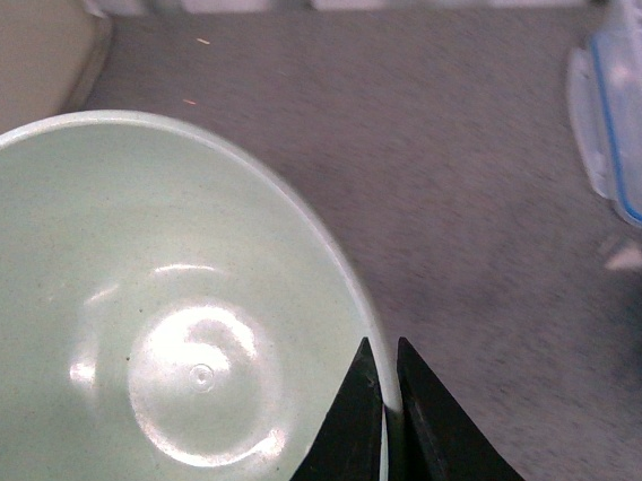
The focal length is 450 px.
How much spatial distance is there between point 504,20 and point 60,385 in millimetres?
492

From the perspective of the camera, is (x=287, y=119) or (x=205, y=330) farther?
(x=287, y=119)

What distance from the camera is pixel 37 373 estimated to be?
142 millimetres

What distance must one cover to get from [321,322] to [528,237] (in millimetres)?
262

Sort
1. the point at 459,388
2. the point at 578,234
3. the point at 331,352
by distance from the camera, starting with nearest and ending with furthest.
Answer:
1. the point at 331,352
2. the point at 459,388
3. the point at 578,234

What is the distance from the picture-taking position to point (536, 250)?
1.067 feet

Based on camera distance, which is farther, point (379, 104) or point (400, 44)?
point (400, 44)

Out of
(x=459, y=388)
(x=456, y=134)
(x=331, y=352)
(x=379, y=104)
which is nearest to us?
(x=331, y=352)

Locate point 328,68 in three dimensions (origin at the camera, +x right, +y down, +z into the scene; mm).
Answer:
(8, -177, 466)

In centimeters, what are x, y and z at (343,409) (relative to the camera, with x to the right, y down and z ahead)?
(0.4, 2.8, 7.5)

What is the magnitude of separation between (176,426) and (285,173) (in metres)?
0.291

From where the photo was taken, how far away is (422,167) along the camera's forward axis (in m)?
0.382

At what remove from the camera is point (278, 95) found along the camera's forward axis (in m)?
0.458

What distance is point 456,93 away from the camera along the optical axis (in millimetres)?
417

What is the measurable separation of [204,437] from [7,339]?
67 mm

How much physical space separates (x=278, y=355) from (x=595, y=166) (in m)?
0.331

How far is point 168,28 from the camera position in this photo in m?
0.515

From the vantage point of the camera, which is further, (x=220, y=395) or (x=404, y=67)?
(x=404, y=67)

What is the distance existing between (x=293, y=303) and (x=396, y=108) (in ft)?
1.097

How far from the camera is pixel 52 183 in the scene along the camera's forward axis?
117mm

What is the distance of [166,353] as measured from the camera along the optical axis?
0.466 ft

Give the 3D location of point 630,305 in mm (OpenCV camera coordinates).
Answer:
(208, 44, 293)

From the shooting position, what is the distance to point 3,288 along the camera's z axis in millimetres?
135
